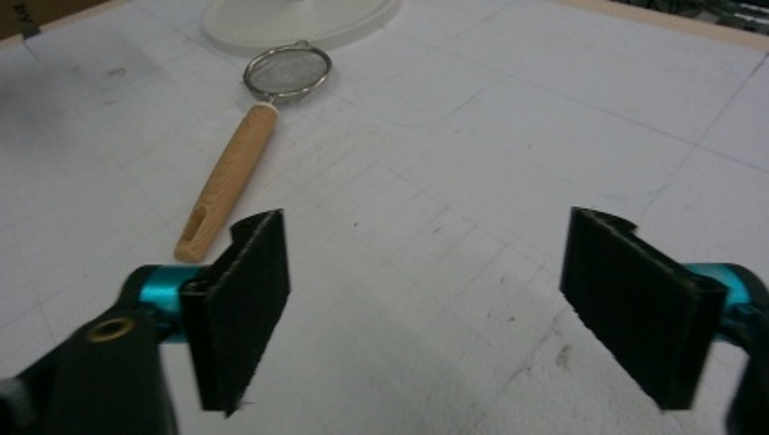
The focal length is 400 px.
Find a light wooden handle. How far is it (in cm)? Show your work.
Location: (238, 158)
Edge pixels: (211, 176), (240, 191)
Apparent span = √((240 - 211)² + (191 - 176)²) = 33 px
Actual span ≈ 1.9 cm
Depth = focal length × actual span / apparent span = 400 × 1.9 / 33 = 23.0 cm
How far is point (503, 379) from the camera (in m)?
0.157
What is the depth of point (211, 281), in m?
0.070
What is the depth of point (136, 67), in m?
0.377
